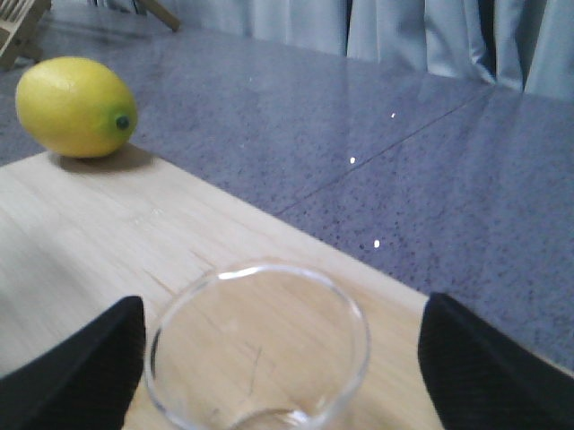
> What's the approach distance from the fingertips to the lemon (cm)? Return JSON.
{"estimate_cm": 17.3}
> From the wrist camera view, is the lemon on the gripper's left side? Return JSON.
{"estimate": true}
